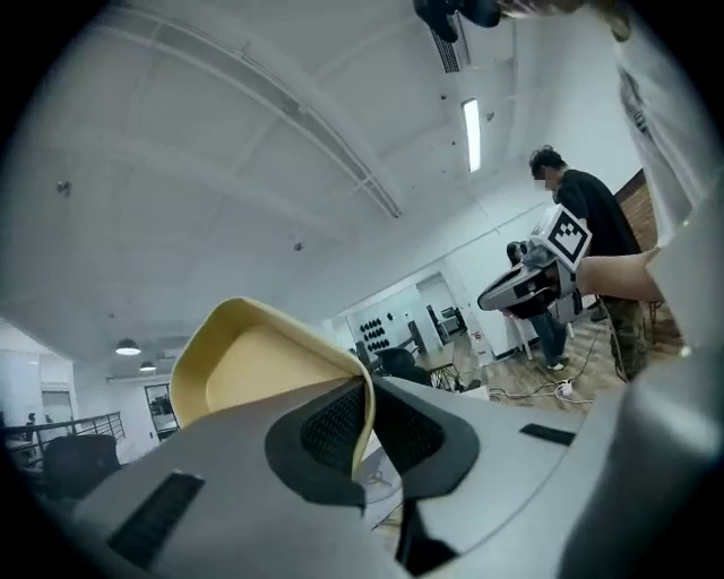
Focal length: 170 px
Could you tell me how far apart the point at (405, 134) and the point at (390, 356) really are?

about 111.7 inches

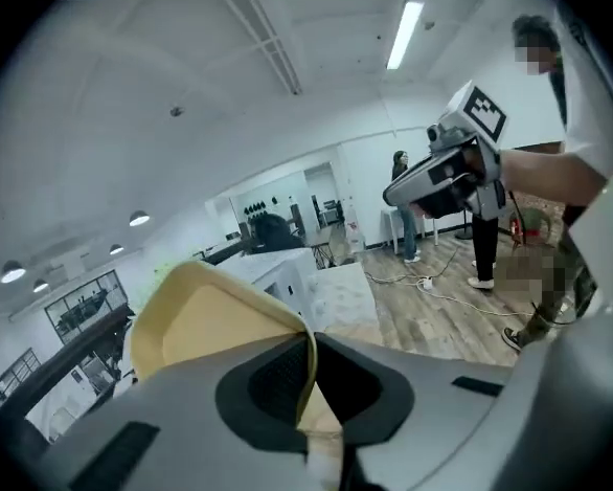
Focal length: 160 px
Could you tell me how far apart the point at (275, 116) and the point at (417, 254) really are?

about 148.5 inches

